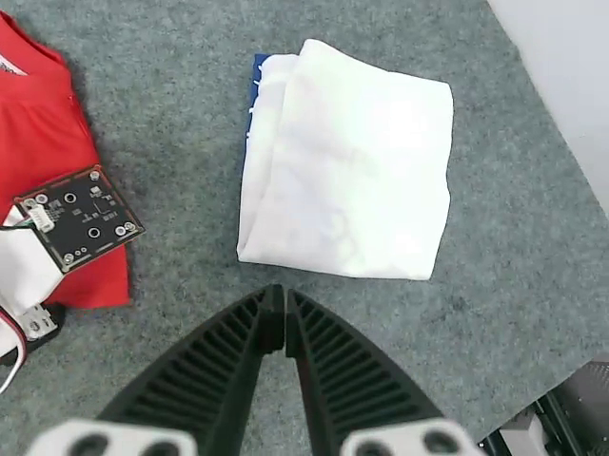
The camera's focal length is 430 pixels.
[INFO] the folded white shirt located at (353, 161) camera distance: 12 in.
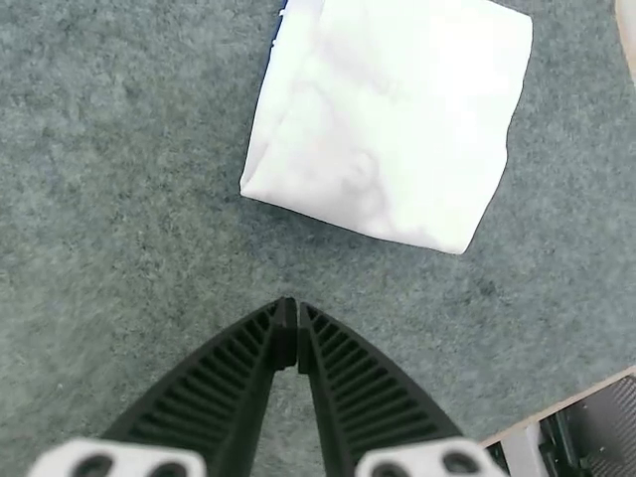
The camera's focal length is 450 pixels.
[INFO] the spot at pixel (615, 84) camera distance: 14 in.
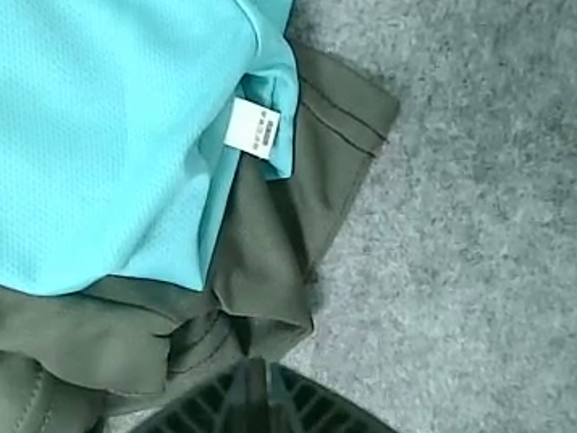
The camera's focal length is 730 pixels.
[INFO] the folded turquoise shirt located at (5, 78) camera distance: 7 in.
